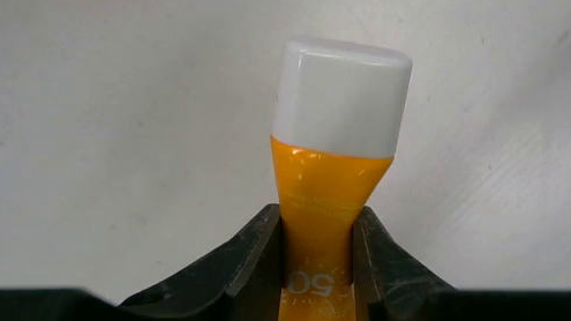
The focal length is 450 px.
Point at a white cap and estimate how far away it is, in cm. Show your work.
Position in the image: (342, 89)
Edges: (279, 88), (403, 108)
Size in the image = sqrt((403 - 279)**2 + (108 - 88)**2) = 126 px
Physical size ~ 3.5 cm
Distance = focal length * physical size / size in the image = 450 * 3.5 / 126 = 12.5 cm
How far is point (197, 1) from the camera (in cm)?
24.8
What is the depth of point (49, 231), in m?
0.274
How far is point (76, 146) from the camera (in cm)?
26.5
